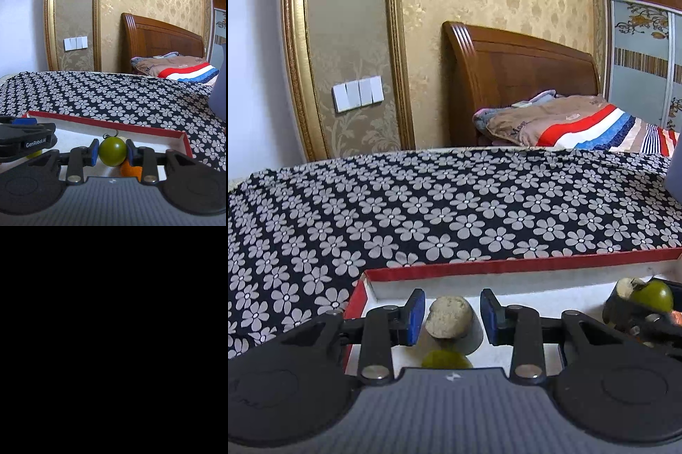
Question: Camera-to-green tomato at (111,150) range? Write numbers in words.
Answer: Twelve centimetres

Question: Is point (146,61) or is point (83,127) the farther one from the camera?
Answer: Point (146,61)

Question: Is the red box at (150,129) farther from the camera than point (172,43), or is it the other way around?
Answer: Point (172,43)

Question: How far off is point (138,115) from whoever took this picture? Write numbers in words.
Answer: Thirty centimetres

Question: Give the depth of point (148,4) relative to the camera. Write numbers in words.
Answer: Ninety-three centimetres

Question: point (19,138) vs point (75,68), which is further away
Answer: Point (75,68)

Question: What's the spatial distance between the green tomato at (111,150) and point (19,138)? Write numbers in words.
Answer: Eight centimetres

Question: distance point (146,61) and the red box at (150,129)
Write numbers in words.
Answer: Eighty-eight centimetres

